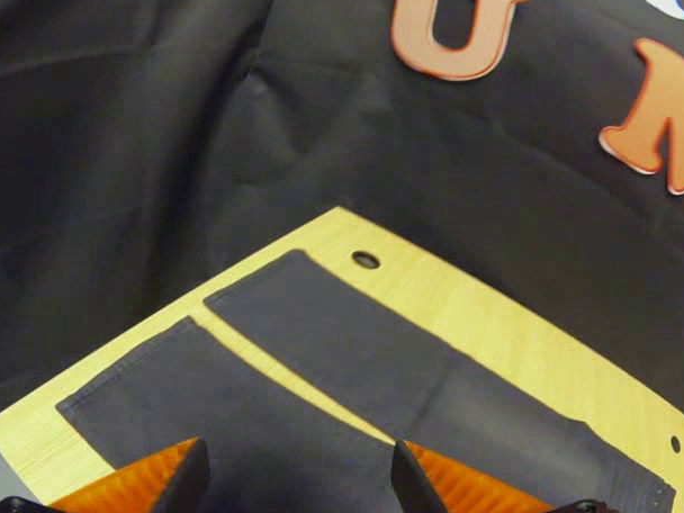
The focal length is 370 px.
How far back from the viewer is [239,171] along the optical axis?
3.140 ft

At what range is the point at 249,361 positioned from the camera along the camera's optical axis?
1.355 ft

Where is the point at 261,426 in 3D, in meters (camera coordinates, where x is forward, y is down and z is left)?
(0.339, 0.207, 0.084)

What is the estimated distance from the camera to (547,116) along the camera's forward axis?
1.952ft

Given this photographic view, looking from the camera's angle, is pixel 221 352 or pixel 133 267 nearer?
pixel 221 352

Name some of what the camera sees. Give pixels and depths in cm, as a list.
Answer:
- table [540,343]: 62.6 cm

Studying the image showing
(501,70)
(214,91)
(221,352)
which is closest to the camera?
(221,352)

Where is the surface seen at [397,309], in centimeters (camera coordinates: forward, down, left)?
(58.9, 9.9, -9.4)

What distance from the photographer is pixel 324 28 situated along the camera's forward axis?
74.7cm

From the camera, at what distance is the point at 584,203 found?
23.90 inches

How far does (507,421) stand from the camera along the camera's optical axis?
434 millimetres

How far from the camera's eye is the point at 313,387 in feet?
1.333

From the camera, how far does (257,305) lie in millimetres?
504

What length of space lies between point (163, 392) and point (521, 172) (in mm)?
756

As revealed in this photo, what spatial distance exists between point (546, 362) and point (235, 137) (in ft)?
3.131

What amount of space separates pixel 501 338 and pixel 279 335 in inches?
16.08

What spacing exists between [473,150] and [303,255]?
442 mm
